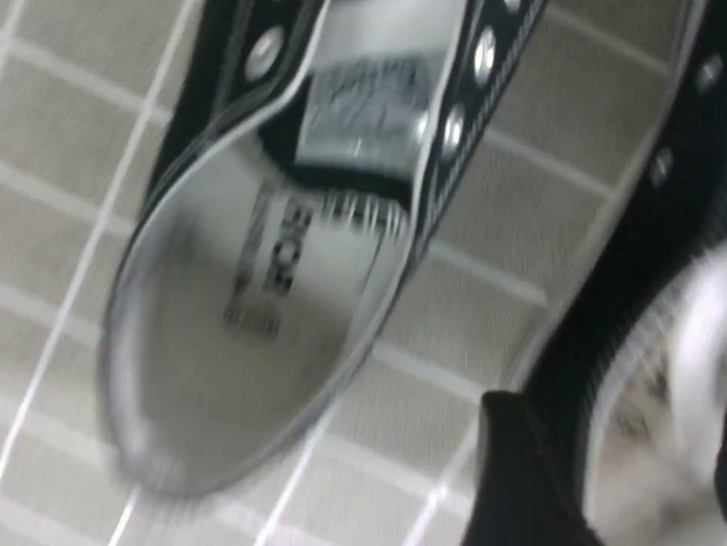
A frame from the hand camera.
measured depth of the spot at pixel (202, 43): 0.156 metres
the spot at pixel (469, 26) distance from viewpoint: 0.129 metres
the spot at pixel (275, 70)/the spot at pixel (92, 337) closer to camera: the spot at pixel (275, 70)
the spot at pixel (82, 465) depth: 0.243 metres
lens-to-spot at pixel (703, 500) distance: 0.223 metres
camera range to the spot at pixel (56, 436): 0.241 metres
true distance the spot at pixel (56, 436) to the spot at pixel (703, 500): 0.219 metres
